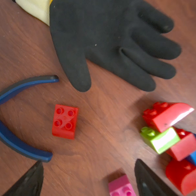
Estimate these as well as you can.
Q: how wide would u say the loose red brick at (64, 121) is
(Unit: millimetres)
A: 31
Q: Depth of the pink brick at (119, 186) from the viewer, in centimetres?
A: 16
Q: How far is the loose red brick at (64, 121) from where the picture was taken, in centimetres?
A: 16
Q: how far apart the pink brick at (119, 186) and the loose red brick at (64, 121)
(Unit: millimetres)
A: 117
